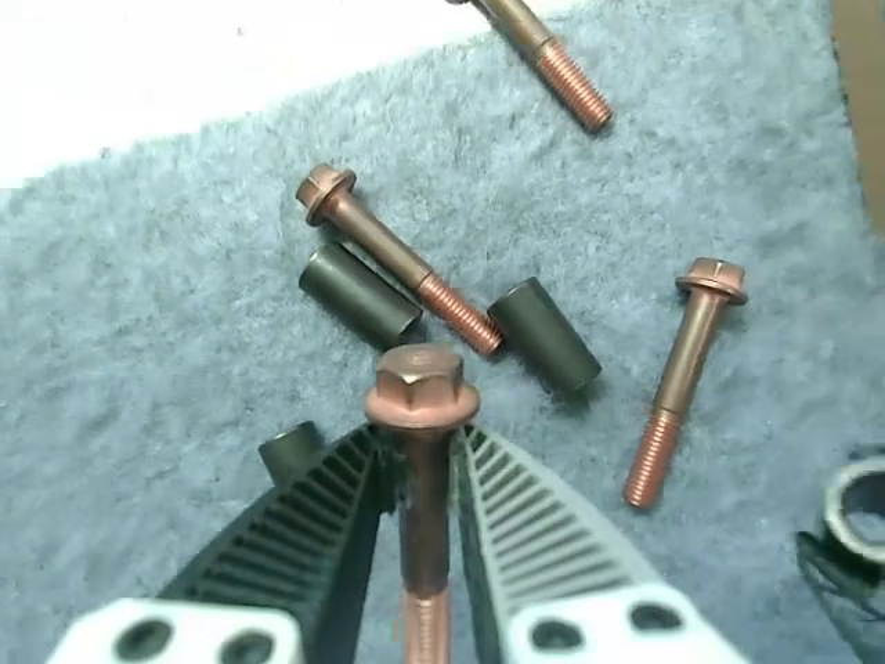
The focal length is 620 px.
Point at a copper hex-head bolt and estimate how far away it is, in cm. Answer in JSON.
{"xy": [714, 282], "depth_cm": 17.4}
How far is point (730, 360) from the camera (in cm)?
18.6
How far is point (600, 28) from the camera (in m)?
0.194
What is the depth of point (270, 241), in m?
0.195
